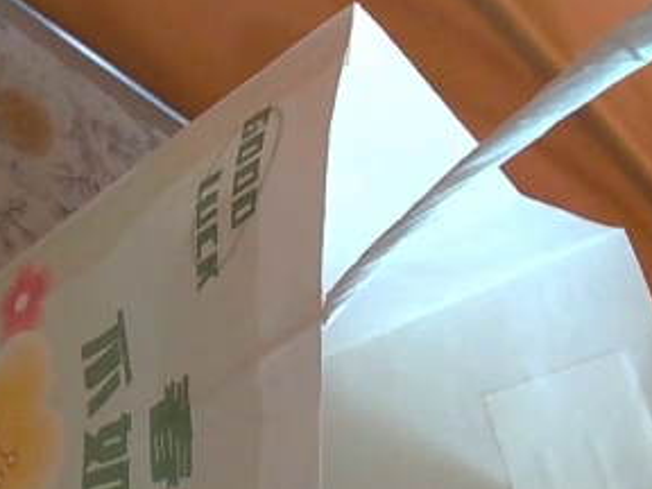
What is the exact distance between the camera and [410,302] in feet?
0.709

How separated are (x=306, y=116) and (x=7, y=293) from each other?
0.362 ft

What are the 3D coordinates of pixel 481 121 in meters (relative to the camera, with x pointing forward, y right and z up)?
(0.630, 0.105, 0.084)

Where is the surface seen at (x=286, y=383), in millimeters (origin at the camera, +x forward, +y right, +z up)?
(131, -6, -21)

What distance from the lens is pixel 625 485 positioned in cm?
21.2

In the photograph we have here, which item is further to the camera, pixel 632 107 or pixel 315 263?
pixel 632 107

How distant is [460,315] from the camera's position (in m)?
0.224

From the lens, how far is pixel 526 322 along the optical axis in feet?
0.737

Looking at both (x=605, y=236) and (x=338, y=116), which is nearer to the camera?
(x=338, y=116)

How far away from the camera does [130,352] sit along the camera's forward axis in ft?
0.567

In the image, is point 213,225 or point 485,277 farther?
point 485,277

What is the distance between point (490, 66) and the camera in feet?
1.943

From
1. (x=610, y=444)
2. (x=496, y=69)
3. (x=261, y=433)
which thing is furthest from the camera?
(x=496, y=69)

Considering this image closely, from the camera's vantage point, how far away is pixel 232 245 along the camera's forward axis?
0.156m

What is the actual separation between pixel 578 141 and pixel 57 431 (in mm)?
532

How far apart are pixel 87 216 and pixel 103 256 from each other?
0.017 m

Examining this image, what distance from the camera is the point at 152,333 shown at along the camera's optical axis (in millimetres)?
168

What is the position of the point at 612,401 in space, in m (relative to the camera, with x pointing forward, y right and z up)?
(0.219, 0.068, -0.038)

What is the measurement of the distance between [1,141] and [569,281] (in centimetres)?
31.8

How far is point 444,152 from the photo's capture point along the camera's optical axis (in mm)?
178

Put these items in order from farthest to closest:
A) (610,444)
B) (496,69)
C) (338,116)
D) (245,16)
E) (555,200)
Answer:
(555,200) > (496,69) > (245,16) > (610,444) > (338,116)

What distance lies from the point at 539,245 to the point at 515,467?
0.055 meters

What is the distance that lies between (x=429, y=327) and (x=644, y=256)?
1.883 feet
